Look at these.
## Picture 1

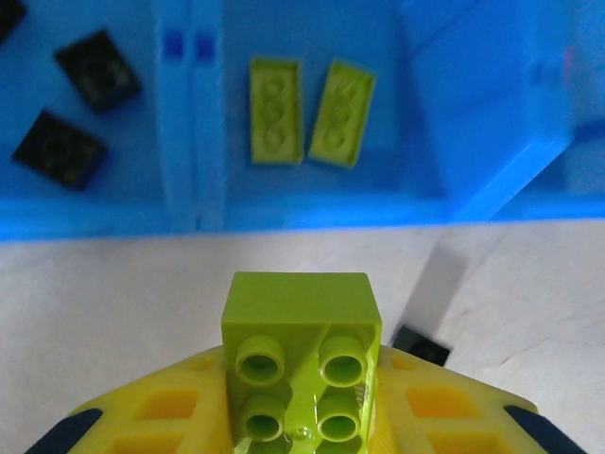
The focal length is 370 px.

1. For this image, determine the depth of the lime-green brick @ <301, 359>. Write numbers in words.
eight centimetres
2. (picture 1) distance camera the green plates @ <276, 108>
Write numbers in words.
twenty-three centimetres
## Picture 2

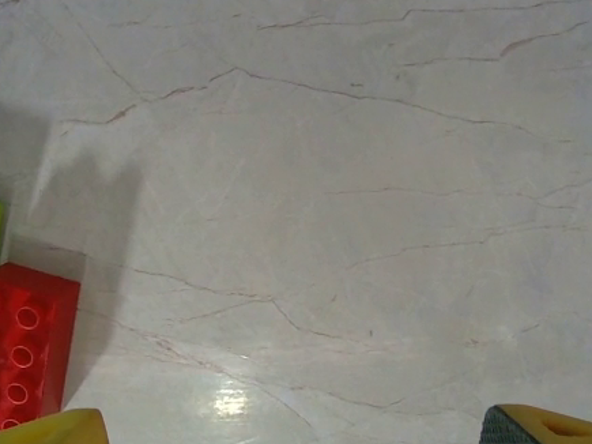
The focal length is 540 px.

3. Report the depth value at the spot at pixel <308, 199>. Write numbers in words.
twenty centimetres
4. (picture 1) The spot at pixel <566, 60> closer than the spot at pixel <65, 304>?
yes
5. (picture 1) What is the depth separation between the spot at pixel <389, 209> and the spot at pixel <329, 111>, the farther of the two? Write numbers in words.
four centimetres
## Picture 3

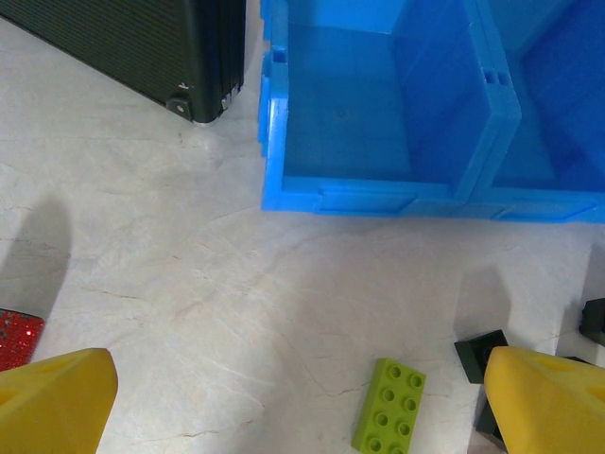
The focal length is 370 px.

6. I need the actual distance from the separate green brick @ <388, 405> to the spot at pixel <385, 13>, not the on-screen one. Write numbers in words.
thirty-six centimetres
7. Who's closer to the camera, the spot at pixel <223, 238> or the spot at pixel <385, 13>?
the spot at pixel <223, 238>
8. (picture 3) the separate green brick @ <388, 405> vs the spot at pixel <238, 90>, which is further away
the spot at pixel <238, 90>
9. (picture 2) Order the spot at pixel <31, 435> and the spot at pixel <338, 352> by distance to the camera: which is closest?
the spot at pixel <31, 435>
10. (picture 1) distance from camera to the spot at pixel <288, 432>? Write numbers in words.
eight centimetres
